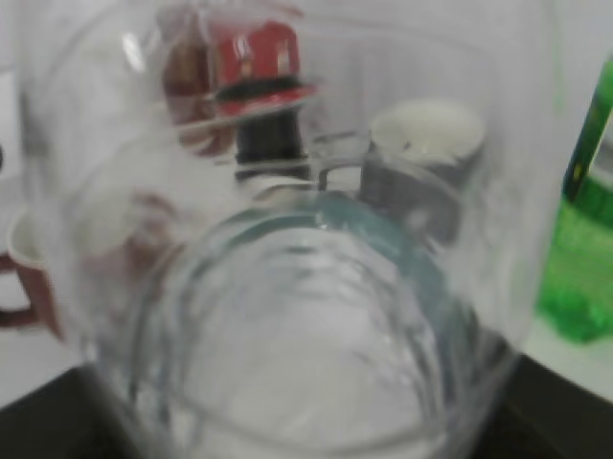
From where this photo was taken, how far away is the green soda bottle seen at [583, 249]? 9.6 inches
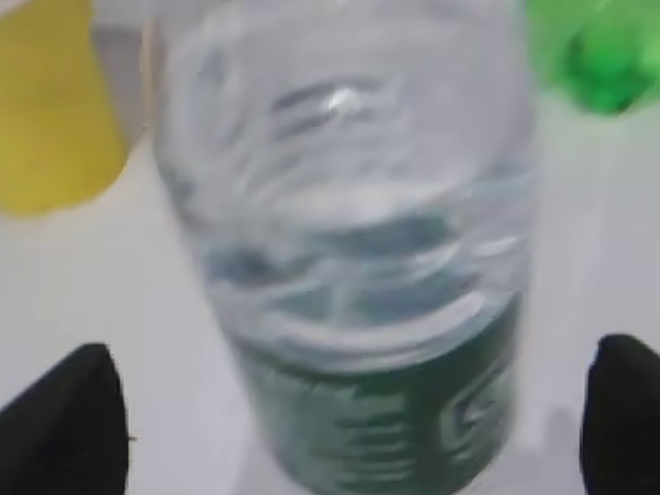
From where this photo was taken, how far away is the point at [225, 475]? 6.8 inches
